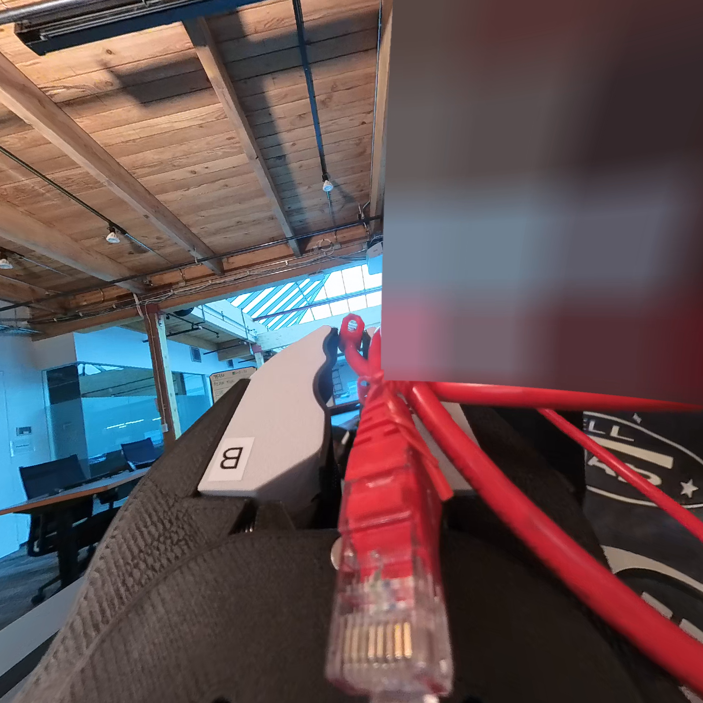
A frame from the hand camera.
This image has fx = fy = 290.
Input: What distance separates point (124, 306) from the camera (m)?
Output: approx. 4.585 m
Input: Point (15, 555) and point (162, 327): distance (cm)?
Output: approx. 324.3 cm
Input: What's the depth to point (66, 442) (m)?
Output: approx. 4.521 m
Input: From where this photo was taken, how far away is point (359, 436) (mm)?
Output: approx. 68 mm
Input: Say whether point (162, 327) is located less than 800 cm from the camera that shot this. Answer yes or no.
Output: yes
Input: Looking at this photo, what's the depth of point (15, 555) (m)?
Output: approx. 3.569 m
